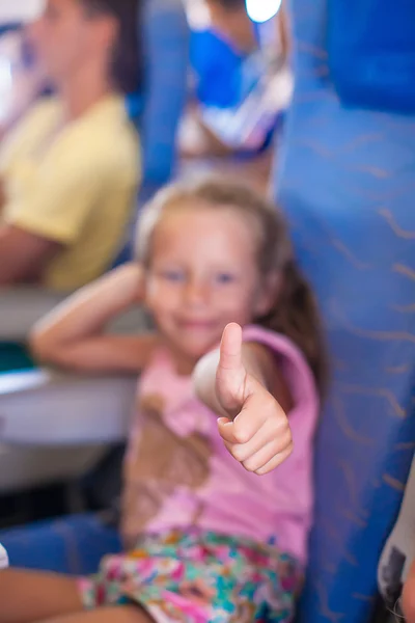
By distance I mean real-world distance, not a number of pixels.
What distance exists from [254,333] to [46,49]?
42.0 inches

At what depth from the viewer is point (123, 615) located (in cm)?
77

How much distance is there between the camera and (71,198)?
1.48 metres

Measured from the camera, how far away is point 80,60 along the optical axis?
159 cm

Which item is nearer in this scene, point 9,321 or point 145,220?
point 145,220

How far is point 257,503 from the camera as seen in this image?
34.8 inches

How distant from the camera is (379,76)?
80cm

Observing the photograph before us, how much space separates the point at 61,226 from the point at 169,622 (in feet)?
2.96

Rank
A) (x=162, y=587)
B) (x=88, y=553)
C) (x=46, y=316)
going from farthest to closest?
(x=46, y=316)
(x=88, y=553)
(x=162, y=587)

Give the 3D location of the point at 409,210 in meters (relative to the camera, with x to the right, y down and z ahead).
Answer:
(0.22, -0.11, 0.80)

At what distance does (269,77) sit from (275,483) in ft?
6.13

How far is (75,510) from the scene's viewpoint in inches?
52.7

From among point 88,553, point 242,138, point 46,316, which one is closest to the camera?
point 88,553

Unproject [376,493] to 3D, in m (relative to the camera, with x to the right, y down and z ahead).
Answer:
(0.17, 0.18, 0.75)

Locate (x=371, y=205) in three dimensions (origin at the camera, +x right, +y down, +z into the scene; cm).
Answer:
(19, -12, 84)

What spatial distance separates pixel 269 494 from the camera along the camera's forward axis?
2.88 feet

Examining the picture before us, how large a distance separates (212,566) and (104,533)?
25 cm

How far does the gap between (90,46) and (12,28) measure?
0.25m

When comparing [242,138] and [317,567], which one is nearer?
[317,567]

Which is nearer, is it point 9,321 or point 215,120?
point 9,321

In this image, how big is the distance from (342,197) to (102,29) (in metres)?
0.86

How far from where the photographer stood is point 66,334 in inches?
44.4

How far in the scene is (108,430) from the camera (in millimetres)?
1089
